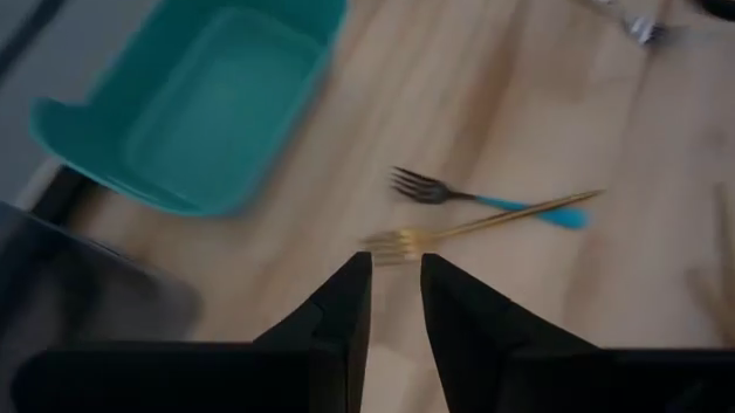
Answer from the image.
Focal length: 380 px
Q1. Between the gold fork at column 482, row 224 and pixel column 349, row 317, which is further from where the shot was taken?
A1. The gold fork at column 482, row 224 is further away.

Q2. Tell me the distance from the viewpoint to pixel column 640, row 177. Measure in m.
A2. I'd say 0.339 meters.

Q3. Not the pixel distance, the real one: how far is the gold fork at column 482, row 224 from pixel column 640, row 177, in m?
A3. I'd say 0.158 meters.

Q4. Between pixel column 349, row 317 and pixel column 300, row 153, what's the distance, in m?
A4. About 0.265 meters apart.

